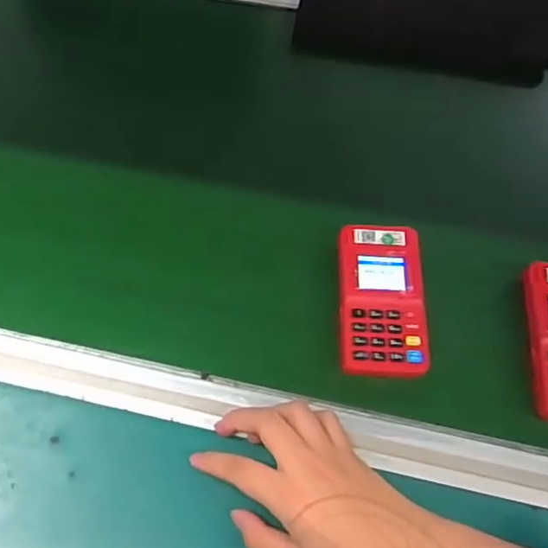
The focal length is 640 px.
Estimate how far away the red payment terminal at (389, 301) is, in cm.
50.8
